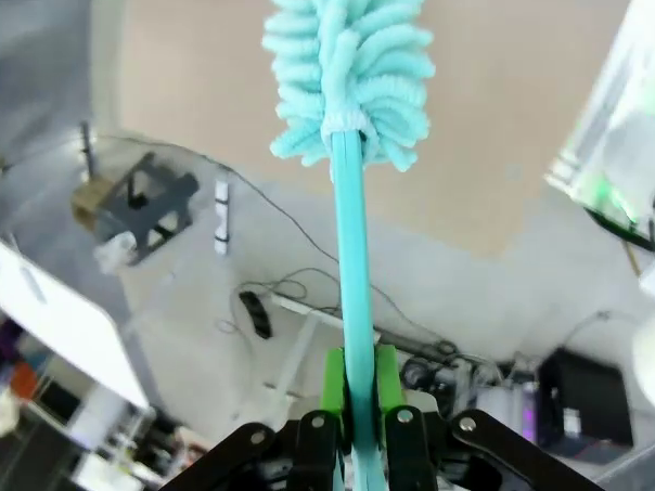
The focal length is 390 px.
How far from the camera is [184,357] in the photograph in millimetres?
2828

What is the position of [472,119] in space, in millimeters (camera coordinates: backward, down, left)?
(-397, -138, -157)

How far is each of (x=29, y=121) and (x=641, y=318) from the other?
353.6 cm

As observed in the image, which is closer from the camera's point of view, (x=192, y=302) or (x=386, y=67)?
(x=386, y=67)

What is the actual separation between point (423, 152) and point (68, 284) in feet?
11.43

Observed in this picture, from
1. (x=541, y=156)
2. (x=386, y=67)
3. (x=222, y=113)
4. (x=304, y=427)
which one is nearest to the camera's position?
(x=304, y=427)

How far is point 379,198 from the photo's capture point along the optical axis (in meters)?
0.50

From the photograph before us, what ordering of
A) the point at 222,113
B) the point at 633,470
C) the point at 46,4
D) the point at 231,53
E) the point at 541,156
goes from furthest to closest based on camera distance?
the point at 633,470, the point at 46,4, the point at 222,113, the point at 231,53, the point at 541,156

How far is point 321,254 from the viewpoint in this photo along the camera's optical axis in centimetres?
176.0

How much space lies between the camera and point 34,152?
6.818 ft

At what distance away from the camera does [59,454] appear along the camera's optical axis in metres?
4.27

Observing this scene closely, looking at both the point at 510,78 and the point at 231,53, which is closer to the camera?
the point at 510,78

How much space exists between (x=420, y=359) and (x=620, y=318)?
0.96 m

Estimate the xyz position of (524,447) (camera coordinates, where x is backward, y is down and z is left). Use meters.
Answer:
(-0.083, 0.051, -0.050)

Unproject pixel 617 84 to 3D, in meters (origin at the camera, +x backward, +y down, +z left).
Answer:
(-0.407, -0.228, -0.399)

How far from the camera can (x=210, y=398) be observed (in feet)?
10.30

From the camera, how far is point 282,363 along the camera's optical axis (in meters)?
2.40

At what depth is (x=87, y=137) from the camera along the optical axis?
1.85 m

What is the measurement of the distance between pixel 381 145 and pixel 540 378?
185.8cm

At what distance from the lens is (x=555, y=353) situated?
5.065ft

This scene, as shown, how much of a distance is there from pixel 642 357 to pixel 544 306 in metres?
1.41

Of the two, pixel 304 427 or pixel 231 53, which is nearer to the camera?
pixel 304 427

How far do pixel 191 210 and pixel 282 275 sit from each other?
564 millimetres
